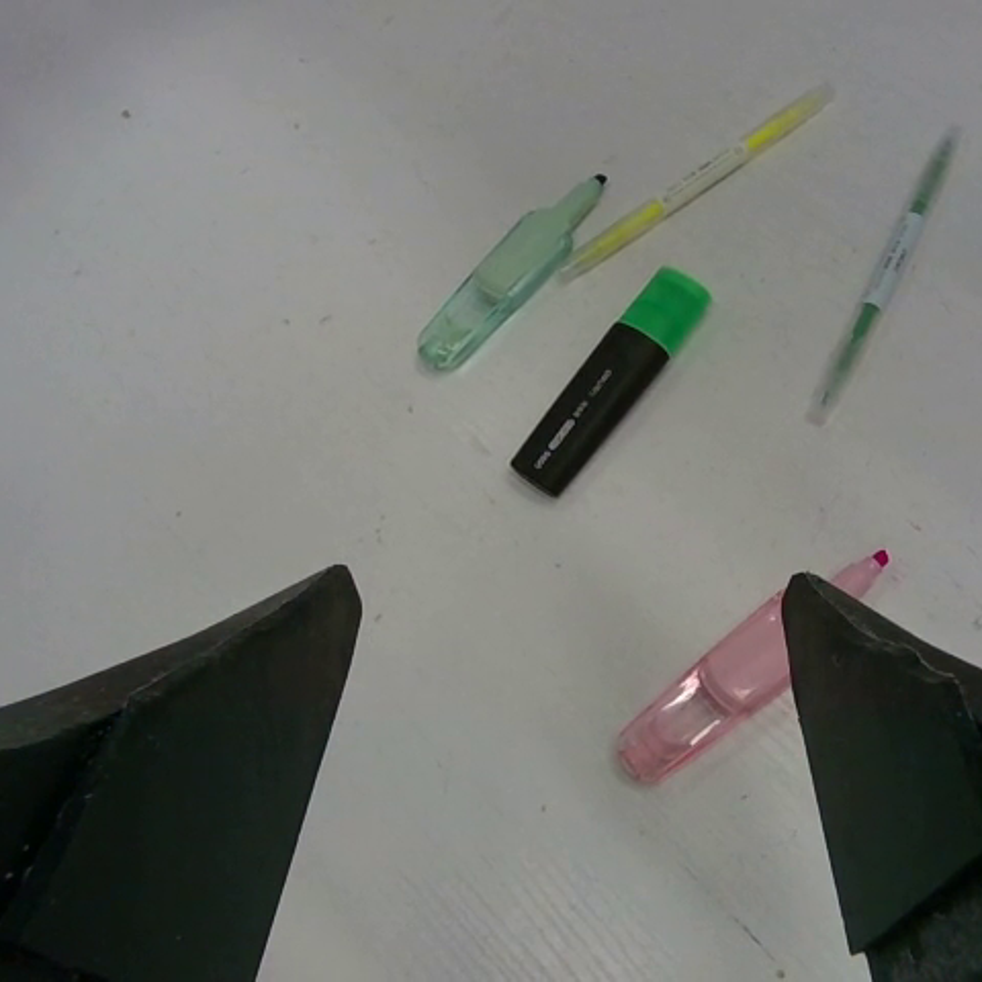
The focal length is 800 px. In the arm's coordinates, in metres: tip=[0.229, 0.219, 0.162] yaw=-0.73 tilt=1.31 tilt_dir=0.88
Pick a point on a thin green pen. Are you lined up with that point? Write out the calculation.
Thin green pen: at (903, 240)
Spot straight below the gripper: (642, 716)
Gap right in the picture ≈ 0.112 m
Gap up in the picture ≈ 0.191 m
Picture right, in the arm's axes = (cos(yaw), sin(yaw)) = (cos(-0.73), sin(-0.73)) = (0.745, -0.667)
Picture up, in the arm's axes = (-sin(yaw), cos(yaw)) = (0.667, 0.745)
Move = gap right × picture right + gap up × picture up = 0.112 × (0.745, -0.667) + 0.191 × (0.667, 0.745) = (0.211, 0.068) m
Target = tip + move = (0.229, 0.219) + (0.211, 0.068) = (0.440, 0.287) m
Length of the move = √(0.211² + 0.068²) = 0.222 m
Lined up (within 0.02 m)? 0.222 ≥ 0.02, so no
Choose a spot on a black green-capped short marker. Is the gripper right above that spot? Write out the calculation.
Black green-capped short marker: at (657, 322)
Spot straight below the gripper: (642, 716)
Gap right in the picture ≈ 0.010 m
Gap up in the picture ≈ 0.151 m
Picture right, in the arm's axes = (cos(yaw), sin(yaw)) = (cos(-0.73), sin(-0.73)) = (0.745, -0.667)
Picture up, in the arm's axes = (-sin(yaw), cos(yaw)) = (0.667, 0.745)
Move = gap right × picture right + gap up × picture up = 0.010 × (0.745, -0.667) + 0.151 × (0.667, 0.745) = (0.108, 0.106) m
Target = tip + move = (0.229, 0.219) + (0.108, 0.106) = (0.337, 0.325) m
Length of the move = √(0.108² + 0.106²) = 0.151 m
Lined up (within 0.02 m)? 0.151 ≥ 0.02, so no
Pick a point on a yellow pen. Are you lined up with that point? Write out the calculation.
Yellow pen: at (794, 113)
Spot straight below the gripper: (642, 716)
Gap right in the picture ≈ 0.073 m
Gap up in the picture ≈ 0.264 m
Picture right, in the arm's axes = (cos(yaw), sin(yaw)) = (cos(-0.73), sin(-0.73)) = (0.745, -0.667)
Picture up, in the arm's axes = (-sin(yaw), cos(yaw)) = (0.667, 0.745)
Move = gap right × picture right + gap up × picture up = 0.073 × (0.745, -0.667) + 0.264 × (0.667, 0.745) = (0.230, 0.148) m
Target = tip + move = (0.229, 0.219) + (0.230, 0.148) = (0.459, 0.367) m
Length of the move = √(0.230² + 0.148²) = 0.274 m
Lined up (within 0.02 m)? 0.274 ≥ 0.02, so no
